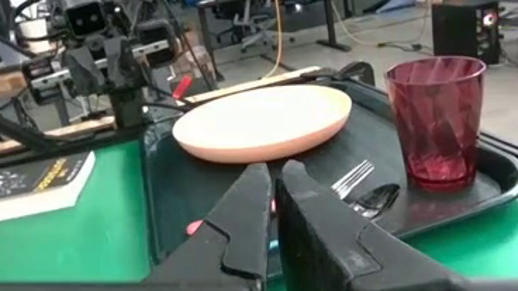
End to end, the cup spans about 130 mm.
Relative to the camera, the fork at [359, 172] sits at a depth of 491 mm.
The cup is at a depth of 394 mm.
